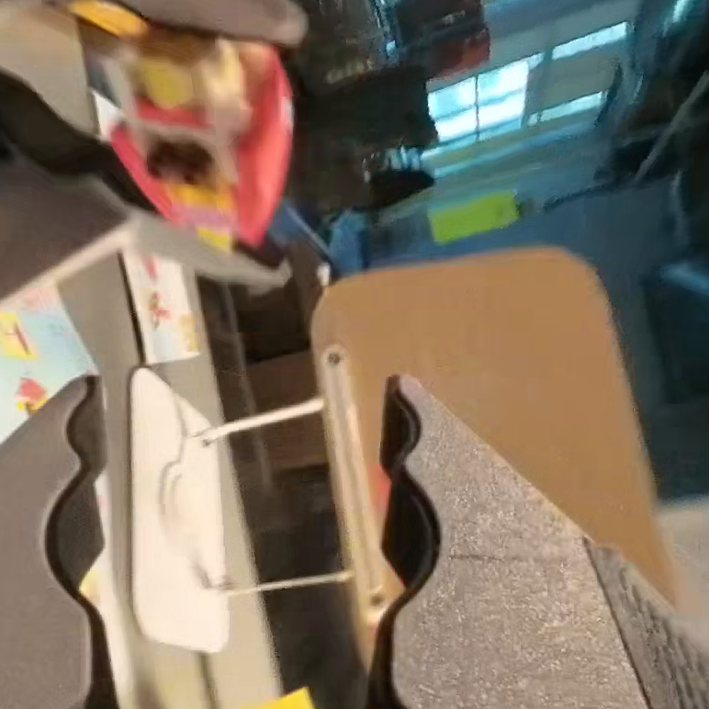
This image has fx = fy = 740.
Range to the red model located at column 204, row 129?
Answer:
5.3 in.
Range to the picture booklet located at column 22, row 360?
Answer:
16.1 in.
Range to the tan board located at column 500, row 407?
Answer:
23.8 in.
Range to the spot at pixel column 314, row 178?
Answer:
187.2 in.
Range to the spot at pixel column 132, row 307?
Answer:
24.6 in.
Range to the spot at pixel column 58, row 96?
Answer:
23.1 in.
